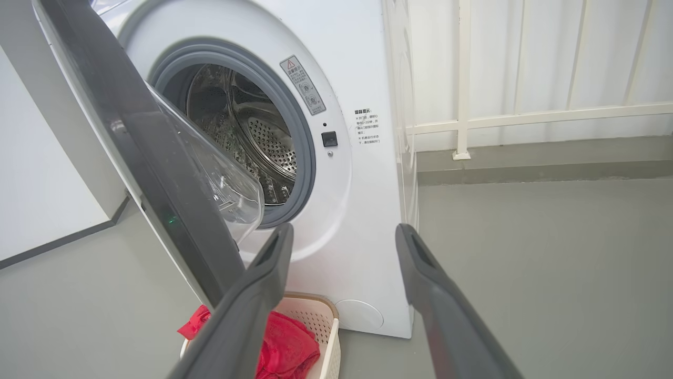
From the camera, how far is the point at x=530, y=22? 80.9 cm
Which one is deeper in the image, the point at x=136, y=24 or the point at x=446, y=128? The point at x=446, y=128
Please give distance of the point at x=538, y=138 from the point at x=71, y=145. 215.6 cm
What depth does the camera see the point at x=315, y=182 at? 40.6 cm
Depth estimate for the point at x=71, y=145, please. 123.2 cm
Taking depth into account, what's the distance between the point at x=446, y=128 and the point at x=61, y=128? 177.1 cm
Measure the straight-line distance from the point at x=530, y=22 to the point at x=315, y=182. 94.6 cm
From the camera, how far is the point at x=538, y=138? 102.2 cm
